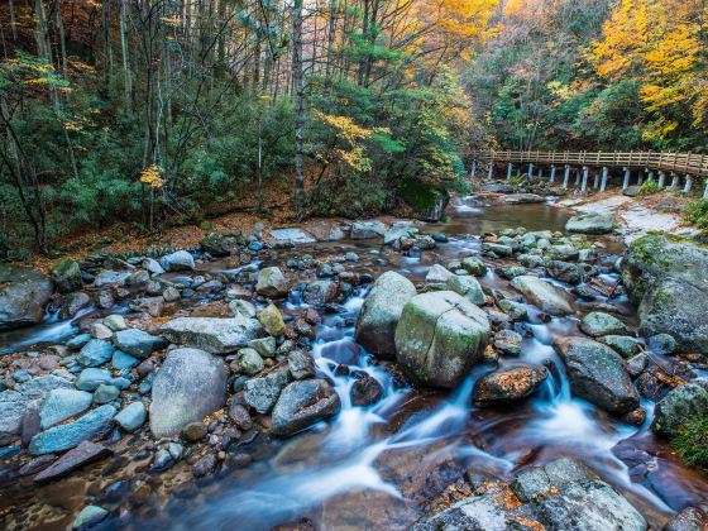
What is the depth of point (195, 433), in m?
3.889
